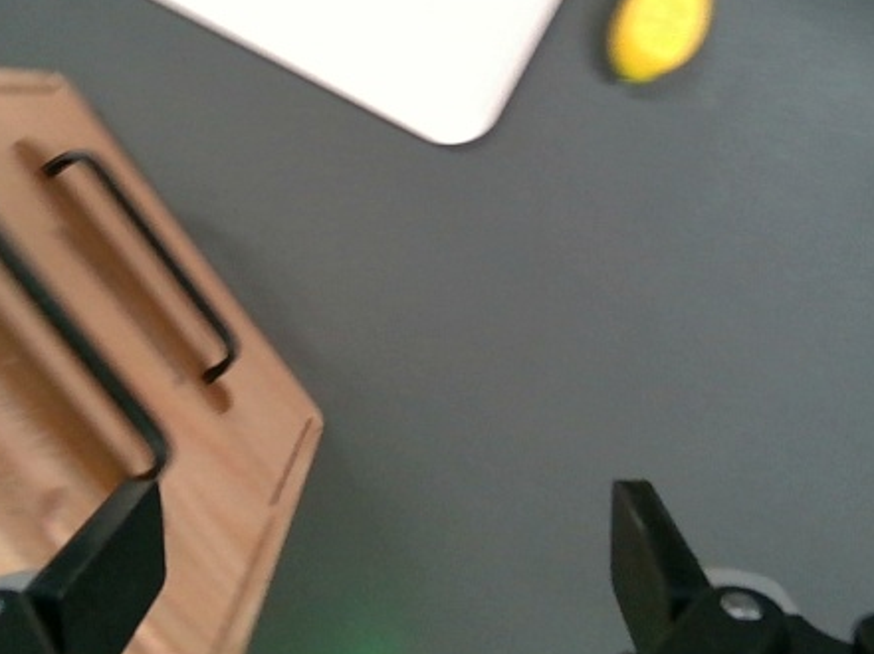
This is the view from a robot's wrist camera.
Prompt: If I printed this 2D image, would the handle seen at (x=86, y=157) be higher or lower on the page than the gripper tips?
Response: In the 2D image, the handle seen at (x=86, y=157) appears higher than the gripper tips.

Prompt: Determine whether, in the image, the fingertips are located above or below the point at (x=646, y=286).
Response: In the image, the fingertips are below the point at (x=646, y=286).

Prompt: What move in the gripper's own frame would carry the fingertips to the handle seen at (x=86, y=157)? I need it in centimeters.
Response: Go 20.1 centimeters to the left, 5.9 centimeters up and 32.0 centimeters forward.

